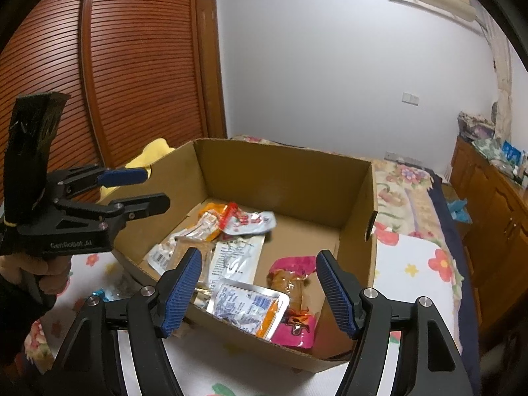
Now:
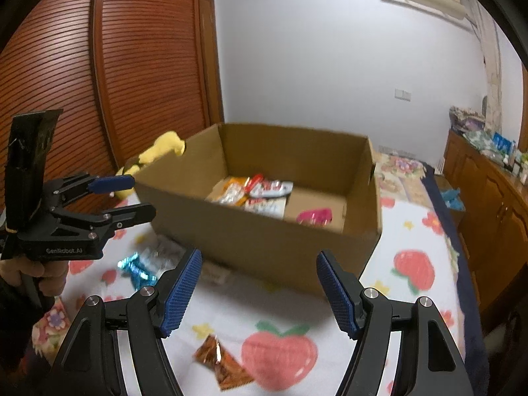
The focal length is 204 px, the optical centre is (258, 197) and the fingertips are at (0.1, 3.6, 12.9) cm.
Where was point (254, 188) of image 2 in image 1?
[229, 222]
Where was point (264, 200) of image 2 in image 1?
[239, 237]
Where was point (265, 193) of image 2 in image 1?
[241, 228]
